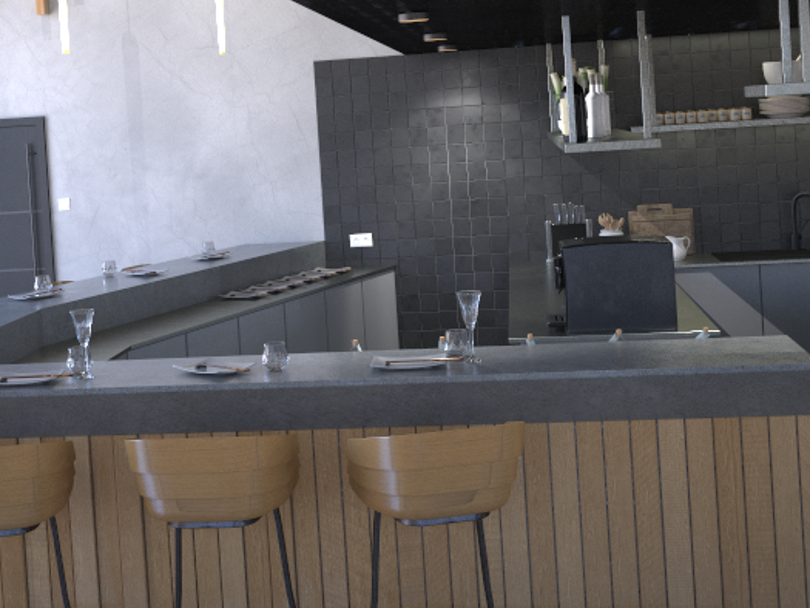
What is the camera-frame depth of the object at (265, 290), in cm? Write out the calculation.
Edges: (243, 290), (286, 290)
True size across the line of sight ≈ 25.2 cm
Size in the image = 286 - 243 = 43 px
Focal length ≈ 1370 px
Distance from the camera = focal length × true size / size in the image = 1370 × 25.2 / 43 = 802.9 cm
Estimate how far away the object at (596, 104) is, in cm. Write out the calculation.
Edges: (596, 73), (598, 138)
True size across the line of sight ≈ 31.3 cm
Size in the image = √((598 - 596)² + (138 - 73)²) = 65 px
Distance from the camera = focal length × true size / size in the image = 1370 × 31.3 / 65 = 659.7 cm
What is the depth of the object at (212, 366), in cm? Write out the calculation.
Edges: (173, 366), (251, 366)
True size across the line of sight ≈ 26.0 cm
Size in the image = 251 - 173 = 78 px
Distance from the camera = focal length × true size / size in the image = 1370 × 26.0 / 78 = 456.7 cm
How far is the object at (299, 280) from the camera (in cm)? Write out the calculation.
Edges: (280, 281), (325, 278)
True size across the line of sight ≈ 28.1 cm
Size in the image = √((325 - 280)² + (281 - 278)²) = 45 px
Distance from the camera = focal length × true size / size in the image = 1370 × 28.1 / 45 = 855.5 cm
